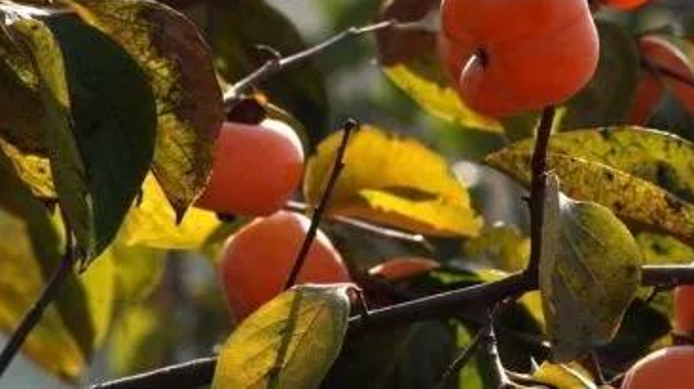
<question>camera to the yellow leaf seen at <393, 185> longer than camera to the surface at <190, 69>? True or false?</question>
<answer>True.</answer>
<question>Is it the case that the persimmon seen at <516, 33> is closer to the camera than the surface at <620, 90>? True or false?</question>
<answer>True.</answer>
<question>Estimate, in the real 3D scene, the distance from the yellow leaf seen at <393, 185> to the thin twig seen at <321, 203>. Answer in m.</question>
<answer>0.18 metres.</answer>
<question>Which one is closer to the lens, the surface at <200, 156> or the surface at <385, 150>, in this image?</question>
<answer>The surface at <200, 156>.</answer>
